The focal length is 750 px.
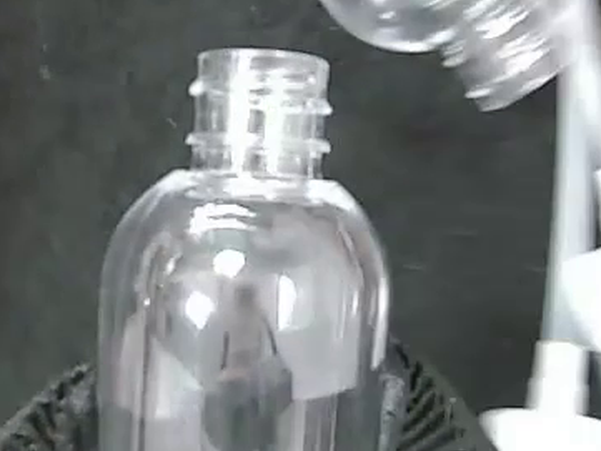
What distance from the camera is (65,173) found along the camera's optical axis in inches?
6.04

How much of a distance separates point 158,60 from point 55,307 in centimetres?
5.5

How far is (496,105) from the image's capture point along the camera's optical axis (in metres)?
0.160

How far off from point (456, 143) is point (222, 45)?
0.052 meters

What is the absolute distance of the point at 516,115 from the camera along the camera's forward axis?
16.1 cm

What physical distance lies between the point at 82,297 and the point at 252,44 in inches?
2.45

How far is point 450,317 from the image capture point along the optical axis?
16.3 cm

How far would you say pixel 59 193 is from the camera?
15.4 cm

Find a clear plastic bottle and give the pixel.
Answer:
(250,268)

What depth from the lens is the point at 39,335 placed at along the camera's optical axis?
0.155 m

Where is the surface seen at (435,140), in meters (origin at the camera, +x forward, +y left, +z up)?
(0.160, -0.027, 0.017)

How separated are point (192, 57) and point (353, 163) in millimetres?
39

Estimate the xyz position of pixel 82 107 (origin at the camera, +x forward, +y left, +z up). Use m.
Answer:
(0.153, 0.044, 0.024)

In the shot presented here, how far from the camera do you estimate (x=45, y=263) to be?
15.4 cm

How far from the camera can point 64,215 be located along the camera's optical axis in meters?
0.154
